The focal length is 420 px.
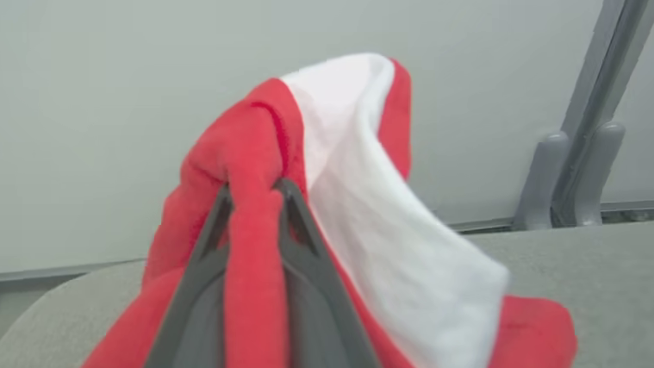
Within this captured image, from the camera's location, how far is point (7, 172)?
0.596 meters

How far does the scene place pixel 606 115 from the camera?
62.2 cm

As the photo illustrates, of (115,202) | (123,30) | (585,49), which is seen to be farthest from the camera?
(115,202)

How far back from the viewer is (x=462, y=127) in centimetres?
60.7

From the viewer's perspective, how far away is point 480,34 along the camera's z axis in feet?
1.727

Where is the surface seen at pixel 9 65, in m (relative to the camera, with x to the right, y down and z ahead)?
(-0.415, -0.158, 0.491)

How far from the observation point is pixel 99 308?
28.5 cm

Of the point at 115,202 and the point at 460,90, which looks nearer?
the point at 460,90

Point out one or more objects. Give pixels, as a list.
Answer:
- crumpled red-and-white jersey garment (401,246)

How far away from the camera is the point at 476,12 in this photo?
50.9cm

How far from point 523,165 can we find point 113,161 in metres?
0.619

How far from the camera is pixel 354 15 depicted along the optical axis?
1.637 ft

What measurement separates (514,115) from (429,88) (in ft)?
0.431

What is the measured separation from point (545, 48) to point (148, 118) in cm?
52.2

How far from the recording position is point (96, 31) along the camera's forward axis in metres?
0.479

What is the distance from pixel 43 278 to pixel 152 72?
20.42 inches

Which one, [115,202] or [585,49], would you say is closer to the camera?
[585,49]

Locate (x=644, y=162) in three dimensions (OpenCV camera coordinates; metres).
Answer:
(0.484, -0.033, 0.684)
